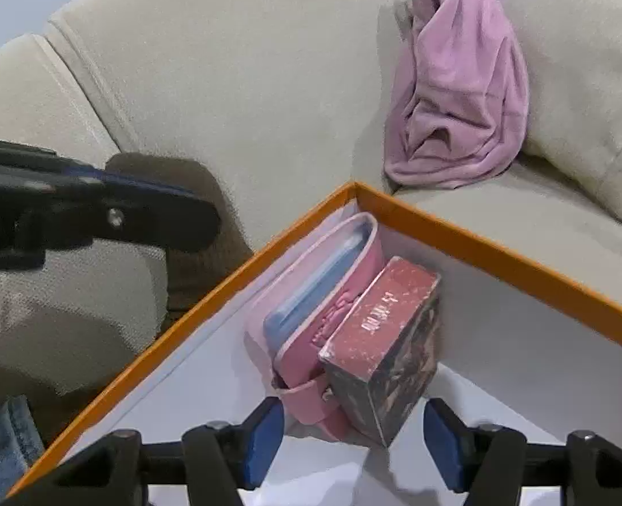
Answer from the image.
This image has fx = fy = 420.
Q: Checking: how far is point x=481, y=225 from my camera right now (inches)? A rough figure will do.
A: 12 in.
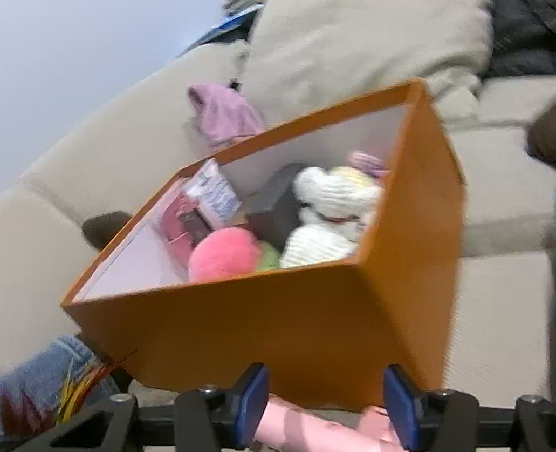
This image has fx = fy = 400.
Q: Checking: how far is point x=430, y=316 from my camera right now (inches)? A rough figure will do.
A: 8 in.
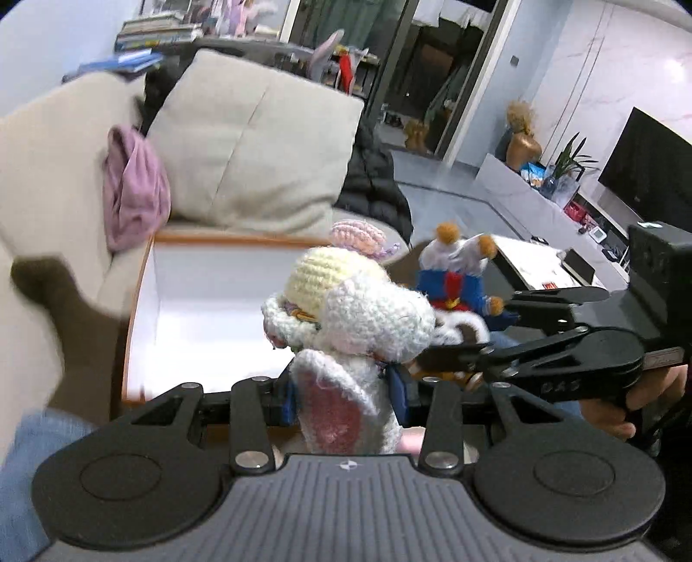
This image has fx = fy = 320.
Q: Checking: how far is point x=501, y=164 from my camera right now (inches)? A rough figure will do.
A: 91 in.
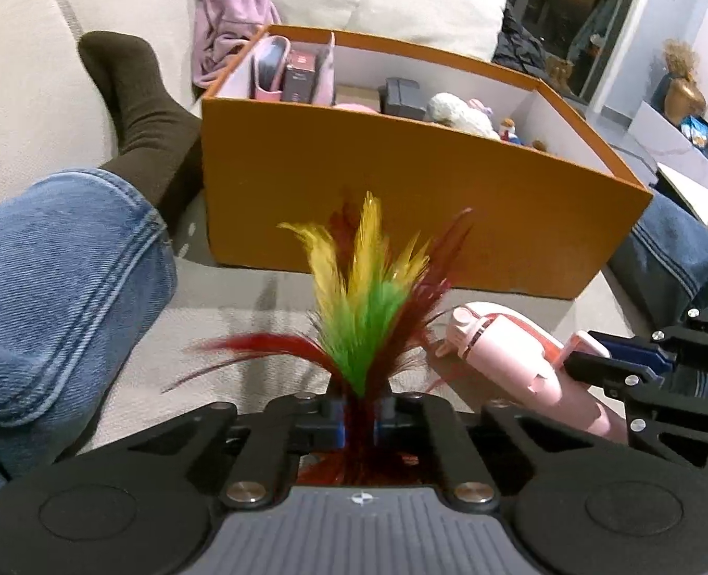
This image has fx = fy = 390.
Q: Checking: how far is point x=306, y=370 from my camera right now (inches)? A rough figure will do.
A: 9 in.
